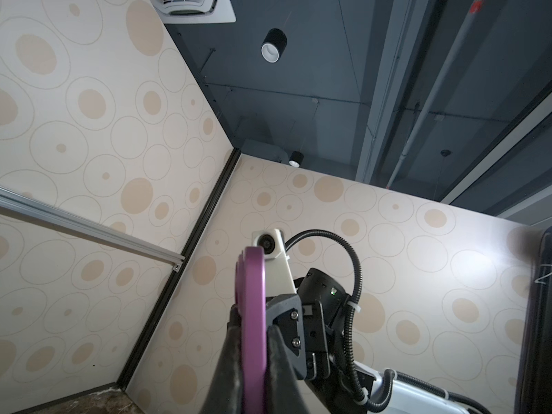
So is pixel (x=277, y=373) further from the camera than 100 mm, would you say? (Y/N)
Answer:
N
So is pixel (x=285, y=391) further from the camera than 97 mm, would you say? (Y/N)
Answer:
N
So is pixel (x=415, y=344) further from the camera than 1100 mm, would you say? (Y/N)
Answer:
N
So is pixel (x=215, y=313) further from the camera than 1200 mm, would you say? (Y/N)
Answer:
N
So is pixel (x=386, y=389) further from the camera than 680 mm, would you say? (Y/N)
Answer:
N
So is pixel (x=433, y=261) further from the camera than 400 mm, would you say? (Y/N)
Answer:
Y
